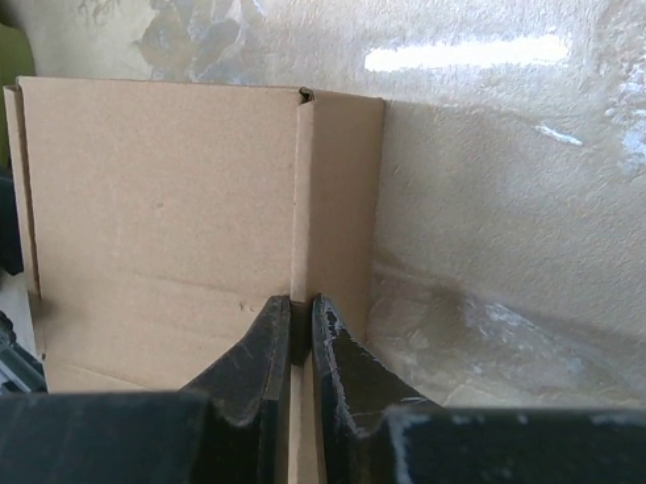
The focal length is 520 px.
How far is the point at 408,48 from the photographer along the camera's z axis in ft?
0.554

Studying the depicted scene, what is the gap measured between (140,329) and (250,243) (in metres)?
0.056

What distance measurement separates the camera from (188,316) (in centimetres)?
16.1

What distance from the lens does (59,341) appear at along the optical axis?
0.186 metres

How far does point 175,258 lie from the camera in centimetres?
15.7

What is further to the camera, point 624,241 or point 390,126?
point 390,126

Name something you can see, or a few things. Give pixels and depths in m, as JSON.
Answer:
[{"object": "box", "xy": [166, 224], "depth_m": 0.155}]

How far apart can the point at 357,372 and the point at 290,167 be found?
0.204 ft

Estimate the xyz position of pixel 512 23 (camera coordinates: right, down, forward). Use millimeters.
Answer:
(53, -61, 146)

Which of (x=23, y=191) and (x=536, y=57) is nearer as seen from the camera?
(x=536, y=57)

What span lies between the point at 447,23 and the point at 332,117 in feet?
0.177

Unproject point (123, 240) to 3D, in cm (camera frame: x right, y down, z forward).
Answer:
(-6.4, -0.1, 16.3)

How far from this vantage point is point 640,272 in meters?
0.135

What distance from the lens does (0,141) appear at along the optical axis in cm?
38.0

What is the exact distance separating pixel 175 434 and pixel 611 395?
0.483 ft

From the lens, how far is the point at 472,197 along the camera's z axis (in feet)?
0.535

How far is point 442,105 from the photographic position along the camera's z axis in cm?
16.4

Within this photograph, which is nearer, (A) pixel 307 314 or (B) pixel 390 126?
(A) pixel 307 314
